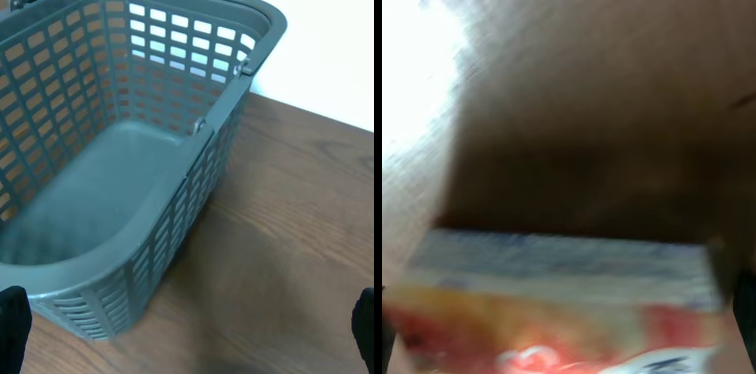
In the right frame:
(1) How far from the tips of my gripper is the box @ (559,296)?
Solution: 0.019m.
